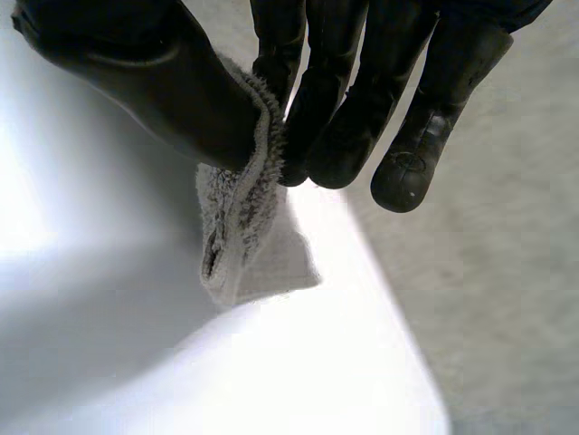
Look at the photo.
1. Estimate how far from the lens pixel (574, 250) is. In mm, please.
approximately 509 mm
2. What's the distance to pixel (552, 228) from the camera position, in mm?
approximately 520 mm
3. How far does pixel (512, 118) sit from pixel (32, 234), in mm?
approximately 611 mm
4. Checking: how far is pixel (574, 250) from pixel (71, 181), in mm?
approximately 630 mm
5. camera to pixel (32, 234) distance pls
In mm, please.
approximately 230 mm
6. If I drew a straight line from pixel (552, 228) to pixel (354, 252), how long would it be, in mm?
approximately 294 mm
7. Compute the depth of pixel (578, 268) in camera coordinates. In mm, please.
approximately 508 mm
